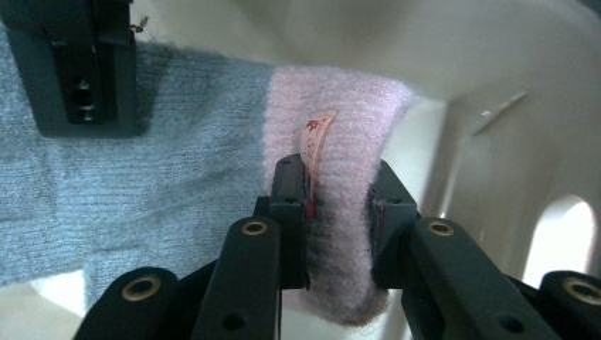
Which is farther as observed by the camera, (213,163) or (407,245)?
(213,163)

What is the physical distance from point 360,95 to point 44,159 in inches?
4.36

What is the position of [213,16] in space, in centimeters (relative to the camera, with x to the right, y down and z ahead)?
(-5.6, -9.9, 19.6)

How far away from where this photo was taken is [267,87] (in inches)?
4.72

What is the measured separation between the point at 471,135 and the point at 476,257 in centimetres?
10.4

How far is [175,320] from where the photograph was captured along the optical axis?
0.055 m

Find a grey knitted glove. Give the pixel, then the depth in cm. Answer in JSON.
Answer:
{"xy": [142, 176], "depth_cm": 11.3}

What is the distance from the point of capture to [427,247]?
64 millimetres

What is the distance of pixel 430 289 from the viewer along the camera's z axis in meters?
0.062

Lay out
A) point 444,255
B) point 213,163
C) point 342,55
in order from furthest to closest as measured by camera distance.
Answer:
point 342,55
point 213,163
point 444,255

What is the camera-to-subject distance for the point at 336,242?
3.25 inches

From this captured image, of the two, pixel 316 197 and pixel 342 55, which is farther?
pixel 342 55

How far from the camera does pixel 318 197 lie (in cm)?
8.9

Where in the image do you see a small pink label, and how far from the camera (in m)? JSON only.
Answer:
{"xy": [316, 139], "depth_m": 0.095}

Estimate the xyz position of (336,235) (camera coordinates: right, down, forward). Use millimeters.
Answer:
(10, 18, 83)

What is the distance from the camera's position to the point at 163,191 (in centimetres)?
11.2

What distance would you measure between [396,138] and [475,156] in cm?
3.8

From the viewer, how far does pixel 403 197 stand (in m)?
0.076

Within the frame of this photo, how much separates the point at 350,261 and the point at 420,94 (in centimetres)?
10.9
